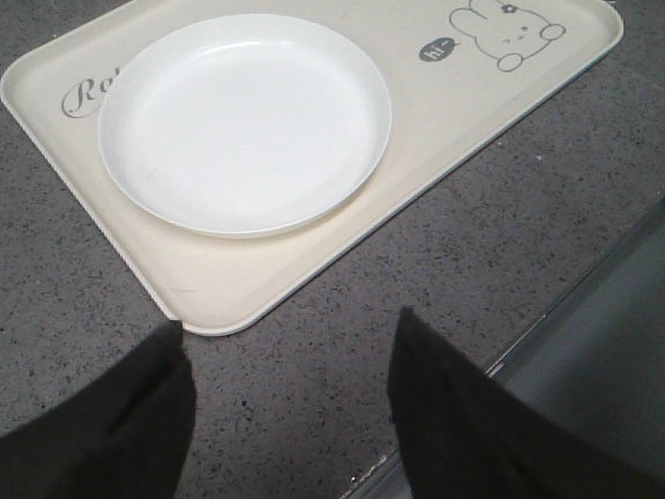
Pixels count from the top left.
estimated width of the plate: 183 millimetres
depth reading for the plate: 373 millimetres
